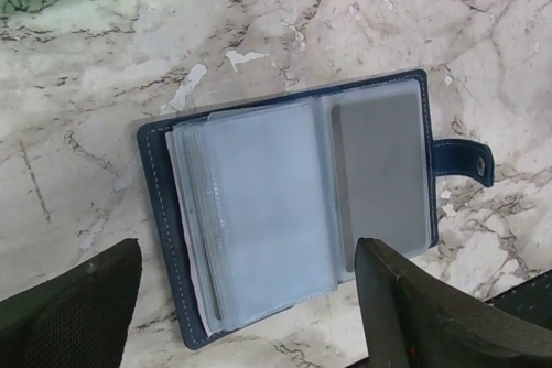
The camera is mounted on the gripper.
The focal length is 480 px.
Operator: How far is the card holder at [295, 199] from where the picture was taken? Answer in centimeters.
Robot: 22.2
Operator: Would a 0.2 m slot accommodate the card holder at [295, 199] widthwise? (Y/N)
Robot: Y
